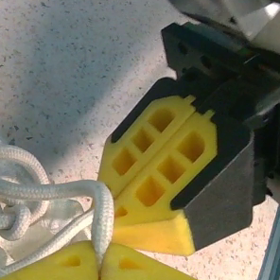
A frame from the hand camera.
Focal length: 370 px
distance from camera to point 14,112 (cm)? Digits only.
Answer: 21.5
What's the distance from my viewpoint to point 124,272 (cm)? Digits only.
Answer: 7.5
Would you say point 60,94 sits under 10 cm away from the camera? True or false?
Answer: false
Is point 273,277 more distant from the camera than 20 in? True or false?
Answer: false
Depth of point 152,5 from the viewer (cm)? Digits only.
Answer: 35.6
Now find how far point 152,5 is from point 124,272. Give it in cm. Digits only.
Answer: 32.2
